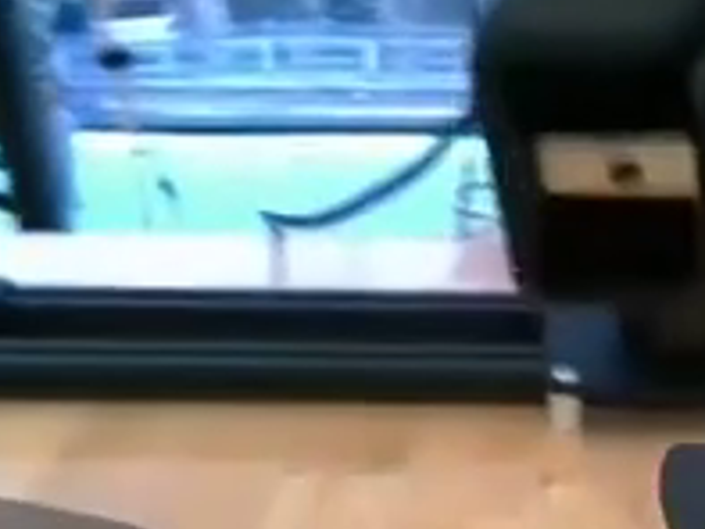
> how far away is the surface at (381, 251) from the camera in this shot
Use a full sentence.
Along the camera's viewing axis, the surface at (381, 251) is 0.63 m out.
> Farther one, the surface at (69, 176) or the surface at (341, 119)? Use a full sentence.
Given the surface at (69, 176) and the surface at (341, 119), the farther one from the lens is the surface at (341, 119).
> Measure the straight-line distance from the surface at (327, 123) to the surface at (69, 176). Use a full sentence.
Measured point to point, the surface at (327, 123) and the surface at (69, 176) are 0.89 m apart.
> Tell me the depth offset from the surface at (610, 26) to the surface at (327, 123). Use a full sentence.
The surface at (327, 123) is farther from the camera than the surface at (610, 26) by 2.90 m.
